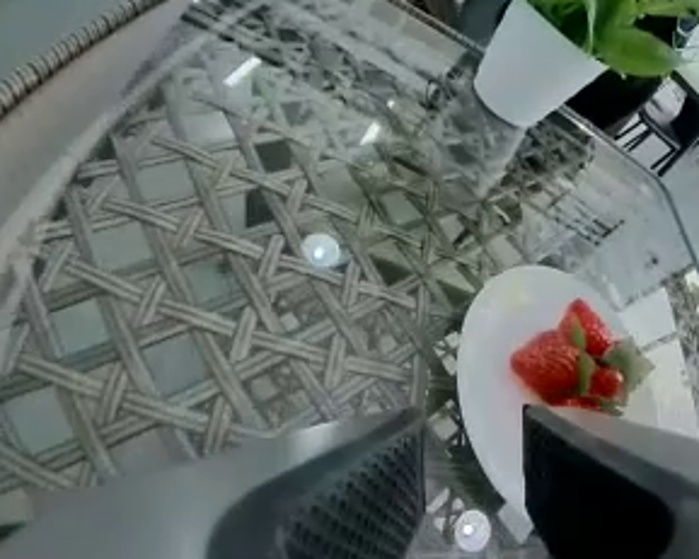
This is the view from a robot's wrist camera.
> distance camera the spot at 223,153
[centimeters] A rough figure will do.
approx. 20 cm
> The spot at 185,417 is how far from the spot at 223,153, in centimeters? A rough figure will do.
approx. 13 cm
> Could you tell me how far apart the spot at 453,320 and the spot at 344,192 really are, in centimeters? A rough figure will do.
approx. 10 cm
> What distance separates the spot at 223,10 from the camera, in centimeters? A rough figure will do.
approx. 24 cm
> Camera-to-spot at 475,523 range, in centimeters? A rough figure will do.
approx. 15 cm
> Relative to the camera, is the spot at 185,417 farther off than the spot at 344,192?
no
